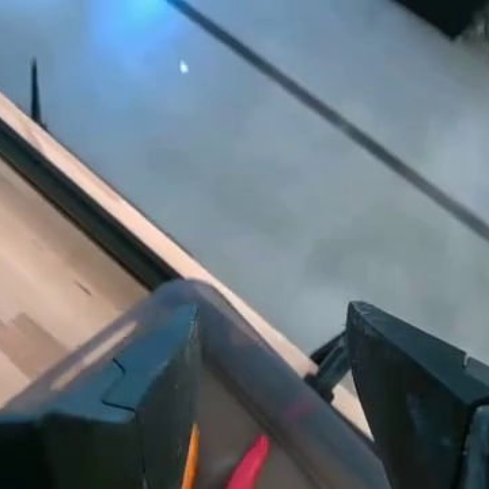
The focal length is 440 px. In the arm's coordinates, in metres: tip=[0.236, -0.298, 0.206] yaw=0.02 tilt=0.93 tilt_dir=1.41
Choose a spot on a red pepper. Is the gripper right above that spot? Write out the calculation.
Red pepper: pixel (257, 450)
Going straight down, the gripper lands at: (179, 439)
Offset right in the image ≈ 0.050 m
Offset up in the image ≈ -0.005 m
Image right, in the arm's axes = (cos(yaw), sin(yaw)) = (cos(0.02), sin(0.02)) = (1.000, 0.020)
Image up, in the arm's axes = (-sin(yaw), cos(yaw)) = (-0.020, 1.000)
Move = offset right × image right + offset up × image up = 0.050 × (1.000, 0.020) + (-0.005) × (-0.020, 1.000) = (0.050, -0.004) m
Target = tip + move = (0.236, -0.298) + (0.050, -0.004) = (0.286, -0.302) m
Distance to move = √(0.050² + (-0.004)²) = 0.050 m
Lined up (within 0.02 m)? 0.050 ≥ 0.02, so no
